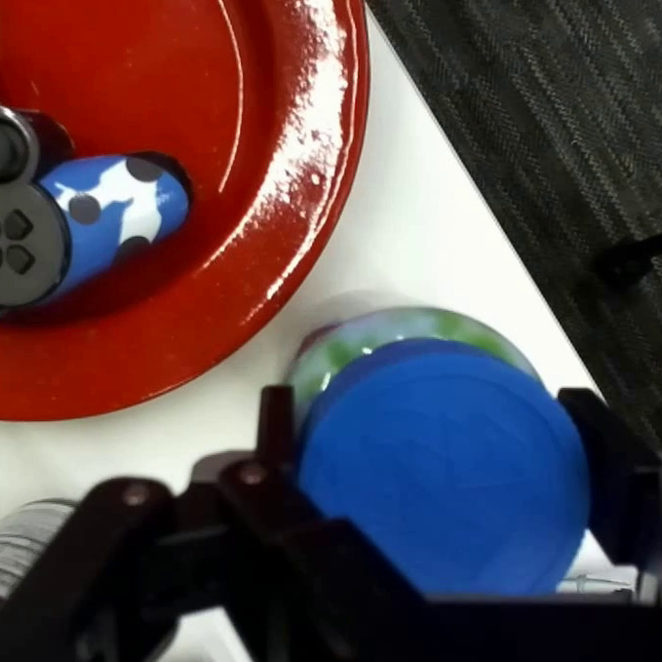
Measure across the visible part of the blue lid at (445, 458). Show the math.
True span ≈ 5.8 cm
Edges: (339, 373), (571, 560)
Span in the image = √((571 − 339)² + (560 − 373)²) = 298 px
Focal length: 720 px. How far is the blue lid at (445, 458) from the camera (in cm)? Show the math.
Distance = focal length × true span ÷ span in the image = 720 × 5.8 ÷ 298 = 14.0 cm
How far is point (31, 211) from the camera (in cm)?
24.2
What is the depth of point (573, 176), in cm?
104.6
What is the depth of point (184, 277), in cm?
27.6
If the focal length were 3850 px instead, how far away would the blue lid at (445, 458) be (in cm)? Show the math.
Distance = focal length × true span ÷ span in the image = 3850 × 5.8 ÷ 298 = 74.9 cm
